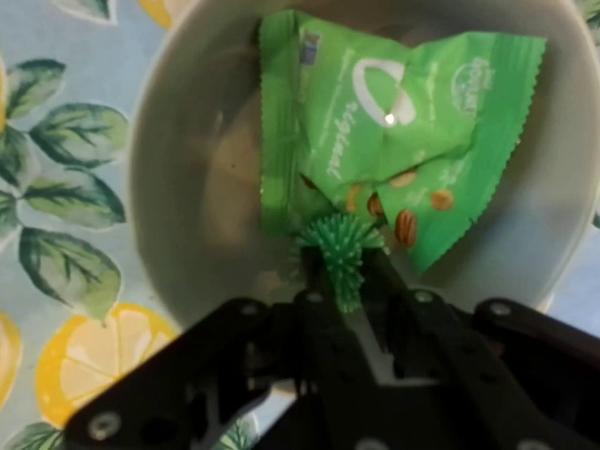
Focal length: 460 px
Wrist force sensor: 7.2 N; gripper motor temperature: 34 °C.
Is the spot at pixel (392,400) or the shiny green snack packet at (392,132) the nearer one?
The spot at pixel (392,400)
I need to know: is the green toy at (341,240) nearer the camera than the spot at pixel (424,317) is? (Y/N)
N
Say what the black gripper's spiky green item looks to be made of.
It looks to be made of soft rubber or a similar flexible plastic.
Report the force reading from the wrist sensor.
The wrist force sensor reads 7.2 N.
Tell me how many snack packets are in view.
There is one snack packet in view.
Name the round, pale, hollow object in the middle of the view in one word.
Bowl
